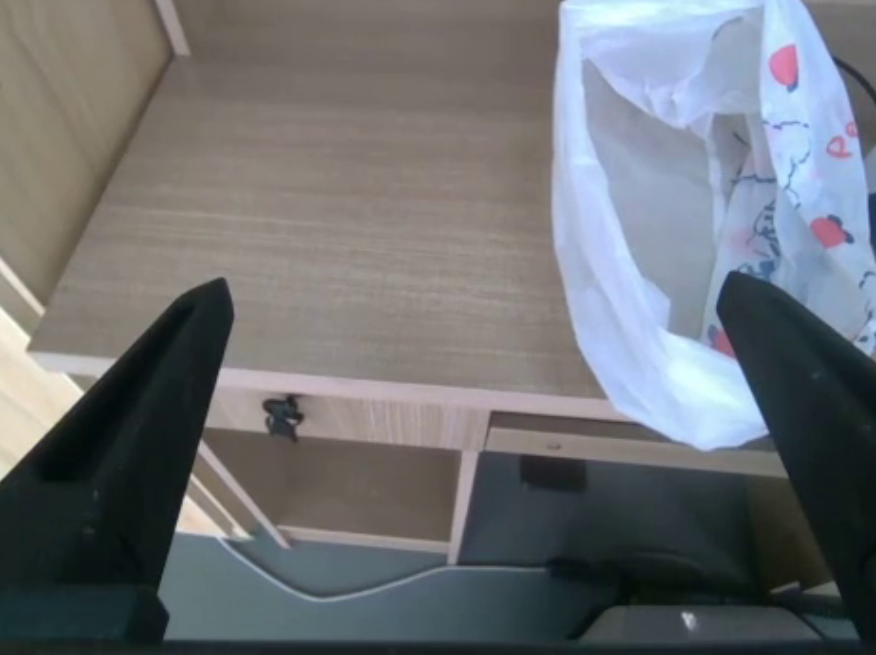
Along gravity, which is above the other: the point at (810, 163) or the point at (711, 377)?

The point at (711, 377)

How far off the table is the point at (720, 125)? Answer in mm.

19 mm

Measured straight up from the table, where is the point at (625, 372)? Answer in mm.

53 mm

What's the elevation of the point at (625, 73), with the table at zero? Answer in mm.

44 mm

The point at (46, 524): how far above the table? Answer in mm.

280 mm

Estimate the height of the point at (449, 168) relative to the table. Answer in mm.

0 mm

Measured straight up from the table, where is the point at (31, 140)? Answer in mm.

64 mm

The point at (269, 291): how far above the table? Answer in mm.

0 mm

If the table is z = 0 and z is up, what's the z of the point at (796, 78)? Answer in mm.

93 mm

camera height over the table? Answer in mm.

356 mm

